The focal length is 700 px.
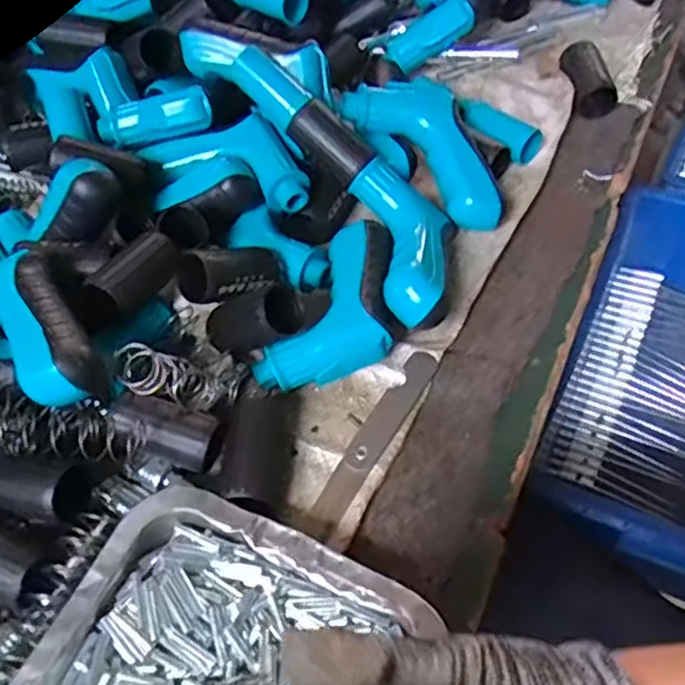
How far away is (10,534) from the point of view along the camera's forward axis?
36.6 centimetres

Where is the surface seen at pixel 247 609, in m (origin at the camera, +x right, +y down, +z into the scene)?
(-0.049, 0.137, 0.357)

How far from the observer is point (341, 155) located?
51.8 centimetres

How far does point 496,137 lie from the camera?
578mm

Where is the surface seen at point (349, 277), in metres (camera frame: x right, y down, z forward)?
(0.005, -0.044, 0.472)

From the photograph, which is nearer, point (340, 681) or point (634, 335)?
point (340, 681)

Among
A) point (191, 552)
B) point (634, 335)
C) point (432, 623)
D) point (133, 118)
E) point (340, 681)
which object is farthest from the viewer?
point (634, 335)

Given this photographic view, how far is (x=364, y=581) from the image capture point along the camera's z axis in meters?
0.355

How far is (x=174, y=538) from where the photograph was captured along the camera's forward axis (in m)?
0.376

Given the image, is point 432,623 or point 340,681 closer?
point 340,681

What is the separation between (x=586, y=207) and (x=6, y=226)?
1.517 ft

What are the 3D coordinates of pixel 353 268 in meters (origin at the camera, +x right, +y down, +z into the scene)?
(0.007, -0.051, 0.476)

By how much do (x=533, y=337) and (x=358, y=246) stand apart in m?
0.136

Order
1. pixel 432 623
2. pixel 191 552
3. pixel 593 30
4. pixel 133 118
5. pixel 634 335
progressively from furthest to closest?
pixel 634 335
pixel 593 30
pixel 133 118
pixel 191 552
pixel 432 623

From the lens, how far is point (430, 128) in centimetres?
53.9

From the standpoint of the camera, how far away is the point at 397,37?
2.278 feet

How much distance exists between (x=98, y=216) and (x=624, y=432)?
23.38 inches

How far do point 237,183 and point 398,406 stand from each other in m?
0.206

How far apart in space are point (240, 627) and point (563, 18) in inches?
28.51

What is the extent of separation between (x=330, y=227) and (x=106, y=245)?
0.164 m

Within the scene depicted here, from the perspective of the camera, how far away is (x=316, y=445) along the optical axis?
0.431m

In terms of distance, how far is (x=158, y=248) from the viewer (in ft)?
1.528

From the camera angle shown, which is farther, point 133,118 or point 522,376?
point 133,118
